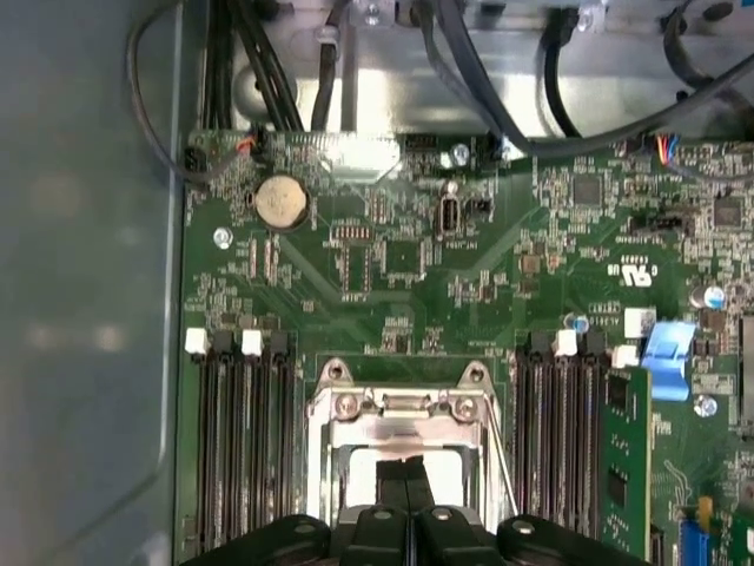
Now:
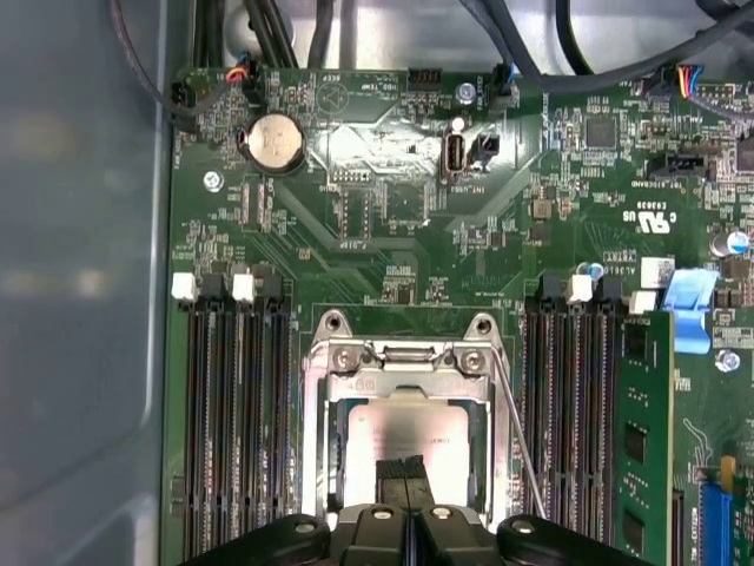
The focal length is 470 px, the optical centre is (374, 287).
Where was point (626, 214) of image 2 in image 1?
[610, 267]
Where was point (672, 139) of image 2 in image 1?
[653, 197]
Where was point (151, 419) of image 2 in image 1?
[165, 462]
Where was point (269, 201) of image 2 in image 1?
[275, 256]
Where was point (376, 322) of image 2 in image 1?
[375, 370]
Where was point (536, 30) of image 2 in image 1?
[527, 89]
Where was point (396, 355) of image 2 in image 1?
[394, 403]
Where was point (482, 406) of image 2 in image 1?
[475, 450]
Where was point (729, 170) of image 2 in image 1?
[707, 226]
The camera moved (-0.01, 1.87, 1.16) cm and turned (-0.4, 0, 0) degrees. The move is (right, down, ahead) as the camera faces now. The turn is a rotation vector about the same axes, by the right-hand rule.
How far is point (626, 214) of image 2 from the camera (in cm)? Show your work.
In image 1: (610, 267)
Lens distortion: small
Corrected for the turn = (610, 267) rotated by (0.4, 0, 0) degrees = (610, 264)
Parallax in y = 264 - 214 = 50 px
Pixels from centre = 264 - 287 = -23 px
Depth = (focal length * move down - pixels from centre * move ahead) / parallax = (470 * 1.87 - (-23) * 1.16) / 50 = (878.9 - (-26.68)) / 50 = 905.58 / 50 = 18.1 cm
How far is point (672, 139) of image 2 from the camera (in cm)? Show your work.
In image 1: (653, 197)
Lens distortion: small
Corrected for the turn = (653, 197) rotated by (0.4, 0, 0) degrees = (653, 194)
Parallax in y = 194 - 139 = 55 px
Pixels from centre = 194 - 287 = -93 px
Depth = (focal length * move down - pixels from centre * move ahead) / parallax = (470 * 1.87 - (-93) * 1.16) / 55 = (878.9 - (-107.88)) / 55 = 986.78 / 55 = 17.9 cm
